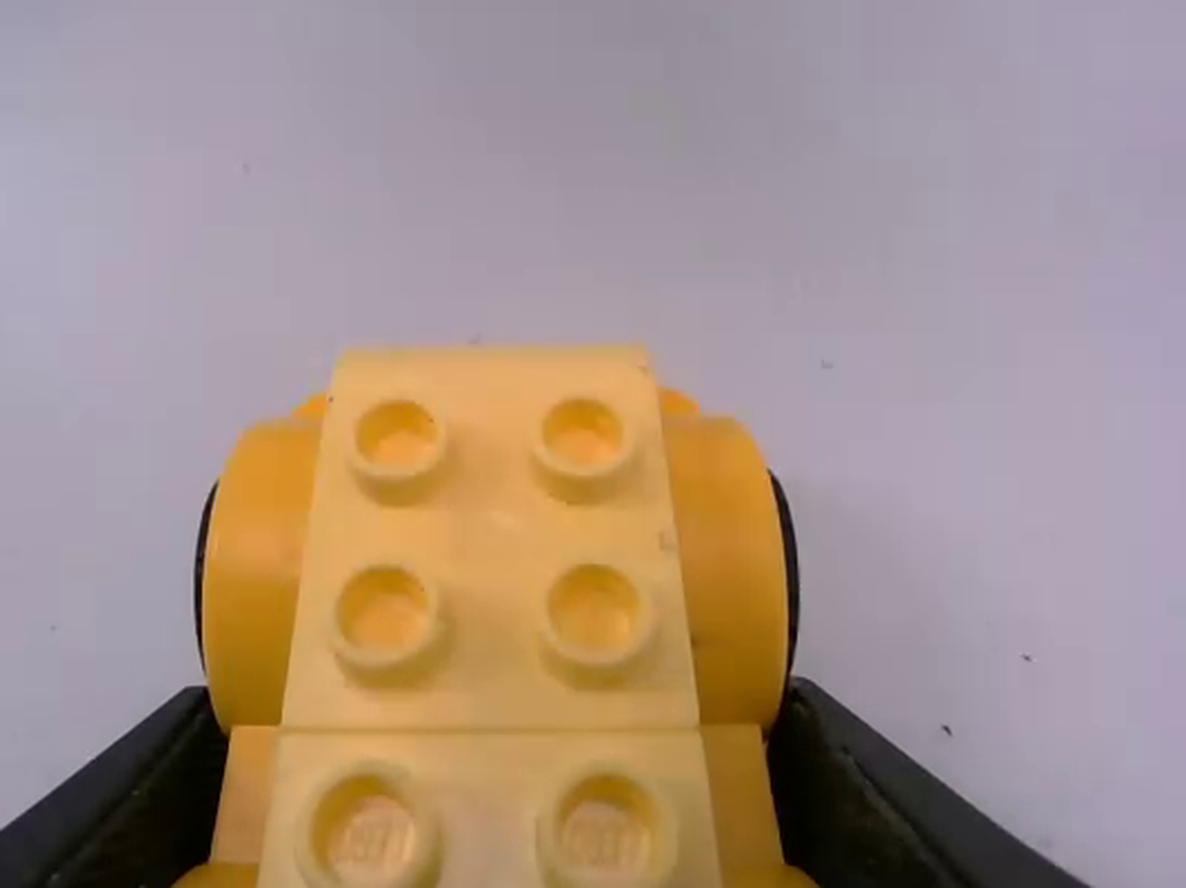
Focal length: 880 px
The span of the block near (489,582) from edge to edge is 30 millimetres.
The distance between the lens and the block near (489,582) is 69 millimetres.
